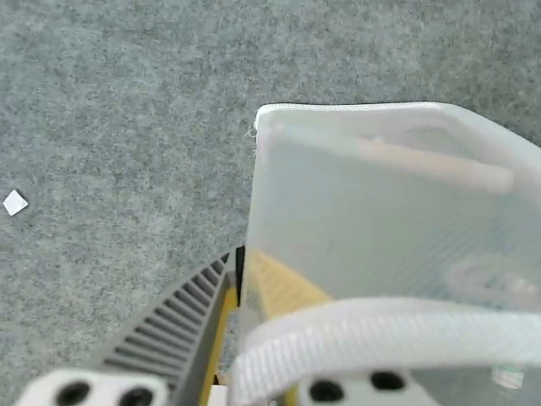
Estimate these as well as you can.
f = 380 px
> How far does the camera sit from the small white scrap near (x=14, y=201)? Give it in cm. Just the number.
25.2
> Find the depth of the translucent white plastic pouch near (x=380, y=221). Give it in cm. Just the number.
18.8
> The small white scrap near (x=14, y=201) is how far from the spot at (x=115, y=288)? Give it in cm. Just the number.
8.6
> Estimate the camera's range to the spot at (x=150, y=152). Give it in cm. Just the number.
25.3
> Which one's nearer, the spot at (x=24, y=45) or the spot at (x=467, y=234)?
spot at (x=467, y=234)
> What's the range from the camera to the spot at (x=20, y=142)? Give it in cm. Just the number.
24.8
